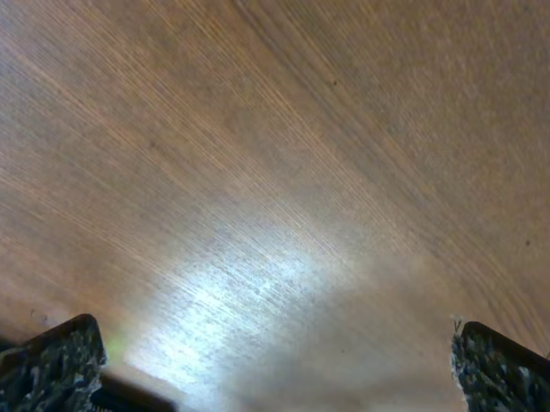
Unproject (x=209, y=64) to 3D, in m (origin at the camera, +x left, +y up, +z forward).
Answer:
(0.039, 0.085, 0.224)

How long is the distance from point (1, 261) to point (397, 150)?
0.986ft

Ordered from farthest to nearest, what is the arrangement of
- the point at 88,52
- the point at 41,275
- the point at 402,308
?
the point at 402,308
the point at 41,275
the point at 88,52

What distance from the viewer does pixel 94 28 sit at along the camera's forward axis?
0.209 m

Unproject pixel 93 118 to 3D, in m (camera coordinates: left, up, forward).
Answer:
(0.112, 0.054, 0.233)

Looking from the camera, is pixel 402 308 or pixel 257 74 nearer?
pixel 257 74

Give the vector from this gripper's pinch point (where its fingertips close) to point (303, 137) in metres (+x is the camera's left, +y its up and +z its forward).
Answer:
(-0.017, 0.080, 0.160)

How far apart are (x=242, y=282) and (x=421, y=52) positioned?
0.714ft

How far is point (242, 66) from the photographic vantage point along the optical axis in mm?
227

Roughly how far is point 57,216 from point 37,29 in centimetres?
12.2

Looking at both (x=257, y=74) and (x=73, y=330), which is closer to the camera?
(x=73, y=330)

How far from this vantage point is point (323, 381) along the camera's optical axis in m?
0.399

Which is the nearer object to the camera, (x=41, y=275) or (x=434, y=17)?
(x=434, y=17)

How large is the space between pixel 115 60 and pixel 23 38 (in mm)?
47

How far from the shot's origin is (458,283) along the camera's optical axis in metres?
0.346

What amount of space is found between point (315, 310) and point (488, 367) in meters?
0.267

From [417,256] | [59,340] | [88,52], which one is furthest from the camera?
[417,256]

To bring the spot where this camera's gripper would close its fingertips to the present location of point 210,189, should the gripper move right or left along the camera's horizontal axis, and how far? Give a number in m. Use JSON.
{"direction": "left", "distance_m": 0.048}

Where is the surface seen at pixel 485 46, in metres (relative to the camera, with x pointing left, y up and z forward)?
(-0.137, 0.104, 0.237)

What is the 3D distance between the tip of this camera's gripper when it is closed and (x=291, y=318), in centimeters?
25.8

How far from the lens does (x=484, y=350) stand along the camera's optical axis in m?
0.084

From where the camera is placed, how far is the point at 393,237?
0.308 meters

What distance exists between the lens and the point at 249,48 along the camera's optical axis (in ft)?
0.730

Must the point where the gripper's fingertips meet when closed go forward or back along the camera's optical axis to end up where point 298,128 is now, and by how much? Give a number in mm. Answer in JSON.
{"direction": "forward", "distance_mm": 156}

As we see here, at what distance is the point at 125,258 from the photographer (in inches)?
11.34

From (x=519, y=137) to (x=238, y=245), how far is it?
230mm

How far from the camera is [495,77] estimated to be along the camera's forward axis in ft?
0.812
